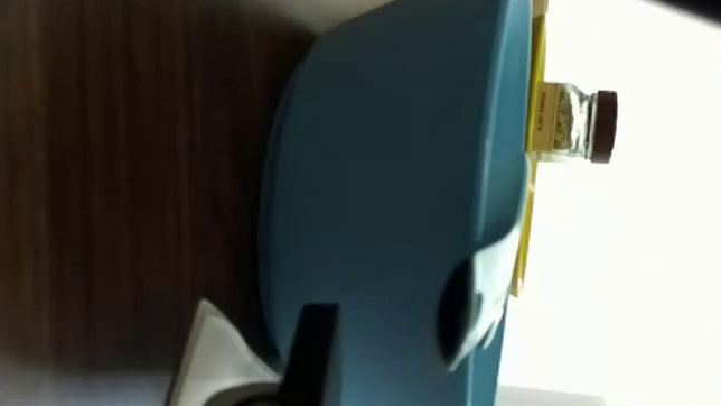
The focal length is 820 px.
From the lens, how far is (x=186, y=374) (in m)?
0.193

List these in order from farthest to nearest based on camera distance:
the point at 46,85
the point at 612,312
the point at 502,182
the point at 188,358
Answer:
the point at 612,312, the point at 502,182, the point at 188,358, the point at 46,85

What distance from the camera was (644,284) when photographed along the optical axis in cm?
111.4

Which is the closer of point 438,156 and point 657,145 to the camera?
point 438,156

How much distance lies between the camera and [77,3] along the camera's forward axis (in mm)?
143

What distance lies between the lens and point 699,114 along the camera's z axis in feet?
3.779

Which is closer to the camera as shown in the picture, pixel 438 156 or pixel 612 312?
pixel 438 156

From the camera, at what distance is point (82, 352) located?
15.1 cm

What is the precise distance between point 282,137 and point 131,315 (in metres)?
0.079

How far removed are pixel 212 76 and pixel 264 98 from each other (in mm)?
35

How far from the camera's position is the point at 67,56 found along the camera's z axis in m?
0.141

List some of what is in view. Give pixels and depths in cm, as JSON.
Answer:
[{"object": "bowl", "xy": [382, 140], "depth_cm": 20.6}]

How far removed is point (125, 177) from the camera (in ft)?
0.531

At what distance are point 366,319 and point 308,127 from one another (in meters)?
0.055

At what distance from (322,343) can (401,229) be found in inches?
2.55

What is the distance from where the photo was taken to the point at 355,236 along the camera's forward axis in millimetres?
207

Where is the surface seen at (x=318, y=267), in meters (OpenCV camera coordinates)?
(-0.011, 0.017, 0.216)

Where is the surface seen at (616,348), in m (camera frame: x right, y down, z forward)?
(0.350, 0.198, 1.100)
